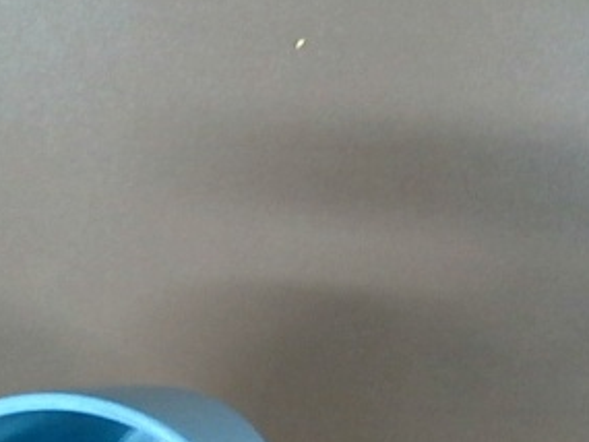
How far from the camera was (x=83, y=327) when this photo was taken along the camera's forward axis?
30.0cm

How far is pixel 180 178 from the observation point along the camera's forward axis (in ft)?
0.97

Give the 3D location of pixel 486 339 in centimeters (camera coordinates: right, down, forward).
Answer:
(7.7, 4.8, 31.5)

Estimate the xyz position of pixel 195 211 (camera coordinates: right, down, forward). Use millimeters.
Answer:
(-36, -3, 297)

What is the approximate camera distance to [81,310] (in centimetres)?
29.9

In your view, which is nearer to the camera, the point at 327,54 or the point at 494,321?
the point at 327,54

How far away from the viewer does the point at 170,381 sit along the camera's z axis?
30.6cm

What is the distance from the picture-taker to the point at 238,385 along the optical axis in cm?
30.9

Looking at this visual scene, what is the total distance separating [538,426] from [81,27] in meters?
0.23

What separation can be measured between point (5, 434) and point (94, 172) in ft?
0.44

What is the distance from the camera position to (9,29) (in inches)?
11.10

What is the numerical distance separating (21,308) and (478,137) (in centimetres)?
18.1

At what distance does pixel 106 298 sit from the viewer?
299mm

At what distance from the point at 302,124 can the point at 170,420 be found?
166 mm

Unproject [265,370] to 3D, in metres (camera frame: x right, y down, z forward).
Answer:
(-0.011, 0.059, 0.309)

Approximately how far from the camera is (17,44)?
0.928ft

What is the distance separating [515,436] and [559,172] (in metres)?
0.11

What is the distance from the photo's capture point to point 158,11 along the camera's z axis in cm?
28.5

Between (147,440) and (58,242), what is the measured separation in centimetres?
9.6

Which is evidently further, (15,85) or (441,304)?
(441,304)

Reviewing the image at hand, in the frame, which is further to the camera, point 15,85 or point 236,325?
point 236,325
